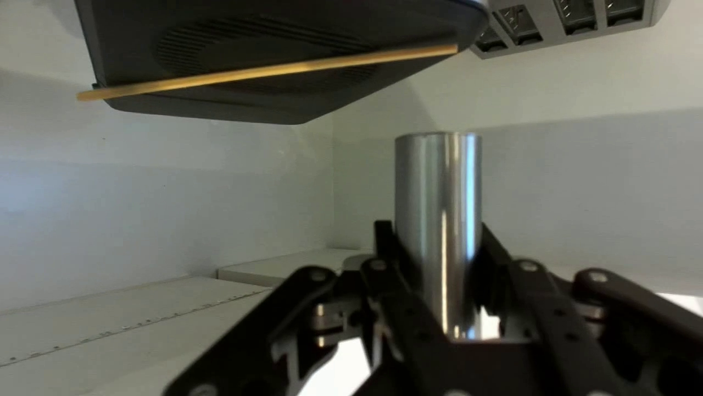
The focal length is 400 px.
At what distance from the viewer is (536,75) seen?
649 mm

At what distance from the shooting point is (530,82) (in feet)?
2.15

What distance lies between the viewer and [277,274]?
0.57m

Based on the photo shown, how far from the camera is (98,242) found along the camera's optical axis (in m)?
0.48

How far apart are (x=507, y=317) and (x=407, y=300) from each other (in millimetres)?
38

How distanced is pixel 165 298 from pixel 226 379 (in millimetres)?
430

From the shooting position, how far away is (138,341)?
12.92 inches

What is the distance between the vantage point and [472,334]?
5.24 inches

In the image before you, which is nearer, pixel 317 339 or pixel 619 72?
pixel 317 339

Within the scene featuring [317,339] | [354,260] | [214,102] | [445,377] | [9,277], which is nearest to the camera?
[445,377]

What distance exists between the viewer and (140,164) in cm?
52.0

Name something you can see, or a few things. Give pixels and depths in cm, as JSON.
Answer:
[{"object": "wooden stick", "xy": [263, 72], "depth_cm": 21.4}, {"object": "shiny plain steel cylinder", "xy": [438, 181], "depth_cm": 13.0}]

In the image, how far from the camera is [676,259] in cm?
55.0

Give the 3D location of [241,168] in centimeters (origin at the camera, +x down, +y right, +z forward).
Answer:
(-5.1, -18.3, 65.5)

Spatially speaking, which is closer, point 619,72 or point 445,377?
point 445,377

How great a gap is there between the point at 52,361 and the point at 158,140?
322mm

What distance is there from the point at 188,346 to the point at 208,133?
0.37 metres

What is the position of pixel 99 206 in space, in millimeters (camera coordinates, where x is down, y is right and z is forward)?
(8, -303, 479)
